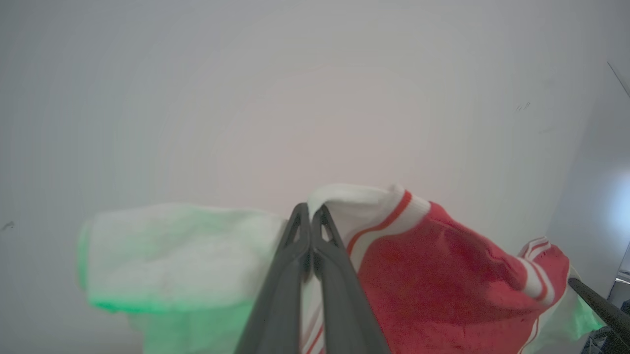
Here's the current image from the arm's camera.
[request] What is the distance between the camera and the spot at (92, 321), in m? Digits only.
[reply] 0.179
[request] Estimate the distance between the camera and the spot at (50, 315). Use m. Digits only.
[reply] 0.166
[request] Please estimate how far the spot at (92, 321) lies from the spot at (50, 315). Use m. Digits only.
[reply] 0.028
